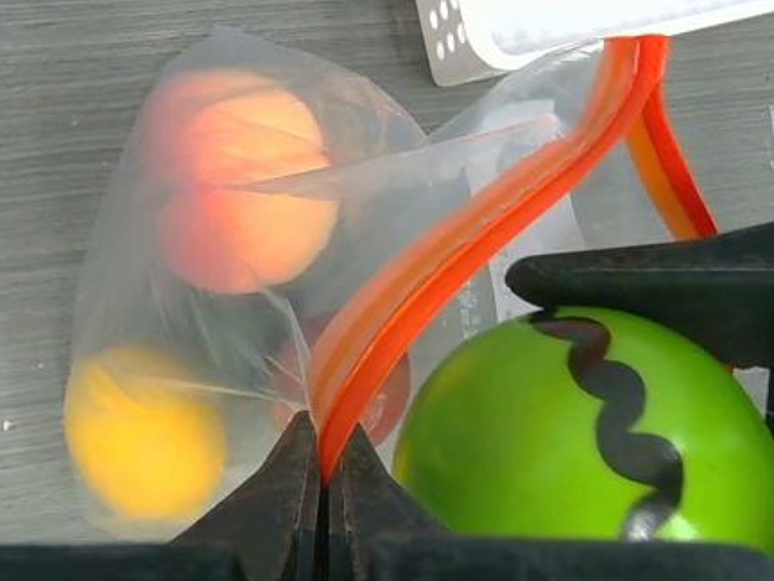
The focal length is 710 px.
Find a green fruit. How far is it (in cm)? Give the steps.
Pixel: (581, 434)
Edge pixels: (407, 413), (771, 437)
Apparent span = √((771 - 407)² + (437 - 413)²) = 365 px
Physical span ≈ 7.3 cm
Distance from the camera = focal length · physical span / apparent span = 710 · 7.3 / 365 = 14.2 cm
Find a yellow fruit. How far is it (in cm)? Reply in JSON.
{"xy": [142, 434], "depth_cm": 29.9}
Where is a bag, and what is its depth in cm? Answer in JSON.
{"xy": [146, 182], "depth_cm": 33.3}
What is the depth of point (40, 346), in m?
0.342
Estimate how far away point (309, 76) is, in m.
0.346
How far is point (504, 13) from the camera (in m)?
0.364
